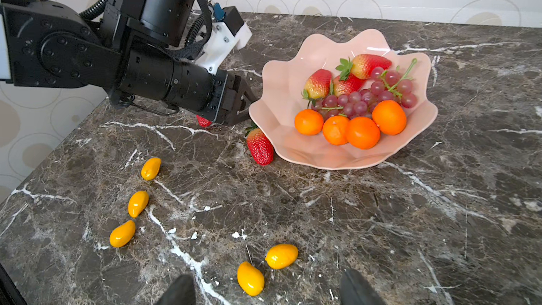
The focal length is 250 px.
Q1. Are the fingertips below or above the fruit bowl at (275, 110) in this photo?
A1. below

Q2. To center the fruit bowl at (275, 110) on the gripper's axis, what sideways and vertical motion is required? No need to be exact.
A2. 1 inch right, then 2 inches down

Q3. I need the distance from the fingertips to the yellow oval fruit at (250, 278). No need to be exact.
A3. 8 inches

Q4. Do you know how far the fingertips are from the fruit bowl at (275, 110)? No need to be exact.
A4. 13 inches

